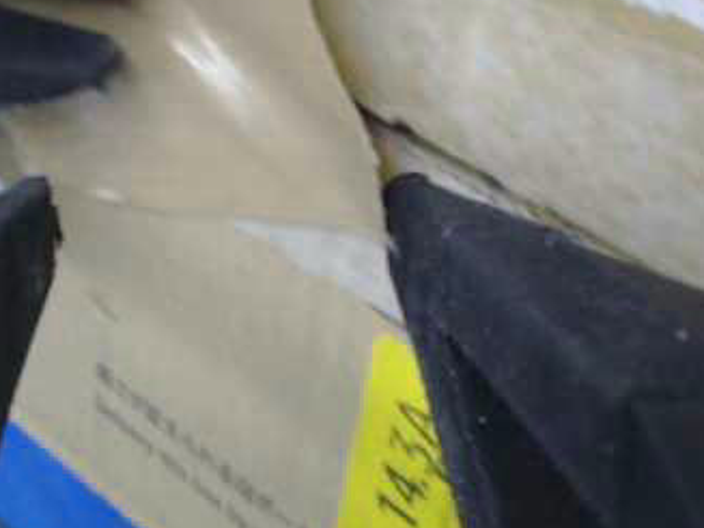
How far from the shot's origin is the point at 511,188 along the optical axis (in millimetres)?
154

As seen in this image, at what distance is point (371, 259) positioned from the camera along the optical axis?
0.173 m

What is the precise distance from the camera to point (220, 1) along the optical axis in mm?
166

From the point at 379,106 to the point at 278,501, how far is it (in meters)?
0.073

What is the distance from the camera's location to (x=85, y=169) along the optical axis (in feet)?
0.620

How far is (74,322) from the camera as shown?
8.75 inches

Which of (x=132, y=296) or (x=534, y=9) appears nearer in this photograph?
(x=534, y=9)

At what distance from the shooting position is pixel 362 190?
0.531 feet

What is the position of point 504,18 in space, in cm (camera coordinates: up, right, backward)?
(2.6, 1.6, -14.6)

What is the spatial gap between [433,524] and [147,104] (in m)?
0.067

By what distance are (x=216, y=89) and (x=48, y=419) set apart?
0.302 feet

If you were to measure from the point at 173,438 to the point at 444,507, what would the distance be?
5.4 centimetres

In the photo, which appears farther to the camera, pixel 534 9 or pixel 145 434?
pixel 145 434

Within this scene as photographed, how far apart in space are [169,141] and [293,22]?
0.094 ft

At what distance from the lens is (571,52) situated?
0.143 meters

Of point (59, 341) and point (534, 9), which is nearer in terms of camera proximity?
point (534, 9)

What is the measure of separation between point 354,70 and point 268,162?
19mm

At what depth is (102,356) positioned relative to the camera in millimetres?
222

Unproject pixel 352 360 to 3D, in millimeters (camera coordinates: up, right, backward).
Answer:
(-13, 0, -184)

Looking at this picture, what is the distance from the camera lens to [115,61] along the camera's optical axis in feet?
0.572

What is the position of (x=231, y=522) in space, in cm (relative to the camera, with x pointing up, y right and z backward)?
(-4.1, -1.9, -21.9)
